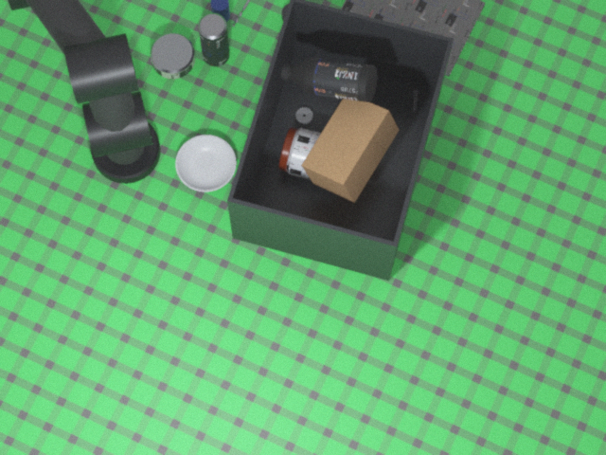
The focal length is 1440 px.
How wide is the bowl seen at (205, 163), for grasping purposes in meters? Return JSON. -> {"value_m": 0.11}
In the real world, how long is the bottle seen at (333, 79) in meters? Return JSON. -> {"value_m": 0.17}
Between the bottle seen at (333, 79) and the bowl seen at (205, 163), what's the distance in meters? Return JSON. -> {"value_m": 0.33}
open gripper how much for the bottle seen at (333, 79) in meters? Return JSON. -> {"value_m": 0.06}
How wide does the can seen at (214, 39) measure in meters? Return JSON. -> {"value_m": 0.05}
